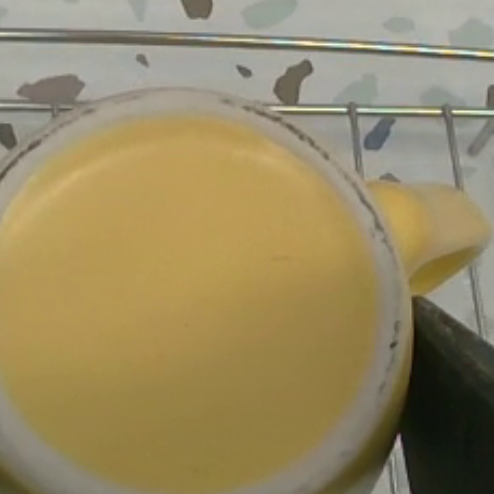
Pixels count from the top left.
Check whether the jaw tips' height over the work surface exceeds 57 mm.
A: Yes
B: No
A: Yes
